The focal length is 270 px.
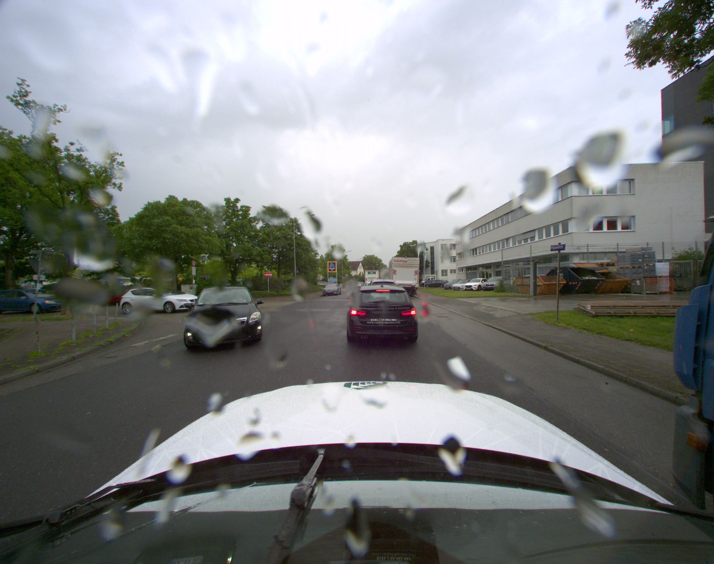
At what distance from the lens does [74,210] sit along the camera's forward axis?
1401cm

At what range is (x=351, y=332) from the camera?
604 centimetres

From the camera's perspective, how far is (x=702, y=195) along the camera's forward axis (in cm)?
285

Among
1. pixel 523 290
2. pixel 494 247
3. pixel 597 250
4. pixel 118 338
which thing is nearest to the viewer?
pixel 118 338

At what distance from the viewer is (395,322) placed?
600cm

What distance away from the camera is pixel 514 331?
8.18m

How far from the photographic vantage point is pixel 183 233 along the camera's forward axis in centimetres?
1997

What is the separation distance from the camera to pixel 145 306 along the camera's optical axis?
14.7 m

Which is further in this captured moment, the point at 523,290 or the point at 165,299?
the point at 523,290

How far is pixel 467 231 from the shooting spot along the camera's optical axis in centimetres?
5581

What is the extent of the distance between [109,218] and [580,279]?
4276 cm

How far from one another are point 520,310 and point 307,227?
26.4 m

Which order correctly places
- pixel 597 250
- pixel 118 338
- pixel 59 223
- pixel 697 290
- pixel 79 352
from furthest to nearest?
pixel 597 250
pixel 59 223
pixel 118 338
pixel 79 352
pixel 697 290

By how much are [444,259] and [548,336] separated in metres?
72.0

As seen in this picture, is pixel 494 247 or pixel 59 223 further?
pixel 494 247

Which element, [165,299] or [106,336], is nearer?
[106,336]

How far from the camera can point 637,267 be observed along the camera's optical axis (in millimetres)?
19712

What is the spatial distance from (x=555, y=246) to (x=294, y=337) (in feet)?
29.0

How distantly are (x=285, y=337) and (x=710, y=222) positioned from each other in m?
7.53

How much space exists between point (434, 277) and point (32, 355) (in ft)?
232

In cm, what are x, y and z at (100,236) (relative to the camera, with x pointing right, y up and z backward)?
(-2580, 425, -2634)

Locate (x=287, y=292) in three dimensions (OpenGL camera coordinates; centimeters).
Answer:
(-811, -129, -2891)

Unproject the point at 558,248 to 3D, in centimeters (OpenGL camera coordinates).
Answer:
(642, 102, -872)
